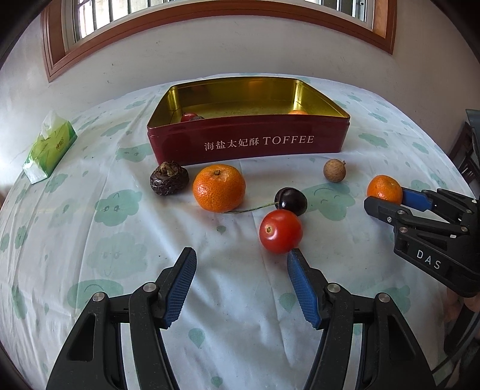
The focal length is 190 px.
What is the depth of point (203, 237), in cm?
14.1
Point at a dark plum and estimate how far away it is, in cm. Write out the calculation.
Location: (291, 201)
Edge pixels: (275, 194), (308, 206)
Size in the image = √((308 − 275)² + (206 − 194)²) = 35 px
True size ≈ 2.7 cm
Depth = focal length × true size / size in the image = 190 × 2.7 / 35 = 14.7 cm
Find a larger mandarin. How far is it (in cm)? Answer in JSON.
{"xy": [219, 188], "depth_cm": 13.6}
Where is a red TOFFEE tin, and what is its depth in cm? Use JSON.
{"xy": [249, 144], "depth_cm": 18.8}
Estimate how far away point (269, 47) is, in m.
0.474
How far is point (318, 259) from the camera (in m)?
0.128
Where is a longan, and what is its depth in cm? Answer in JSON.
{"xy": [334, 170], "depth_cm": 16.5}
